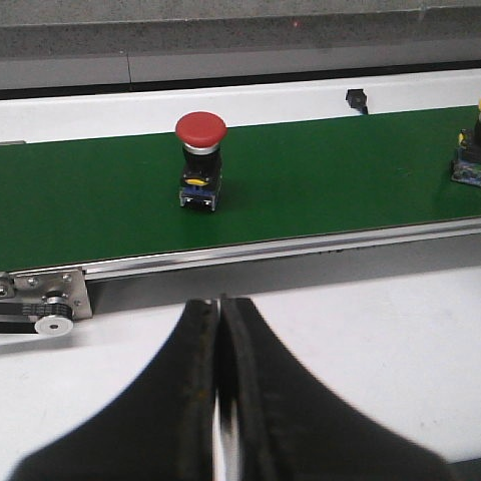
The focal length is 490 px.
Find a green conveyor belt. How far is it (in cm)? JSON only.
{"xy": [9, 207], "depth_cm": 40.5}
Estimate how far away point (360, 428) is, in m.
0.066
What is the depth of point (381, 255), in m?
0.464
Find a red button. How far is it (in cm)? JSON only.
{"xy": [198, 129], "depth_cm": 35.6}
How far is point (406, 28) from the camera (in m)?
0.627
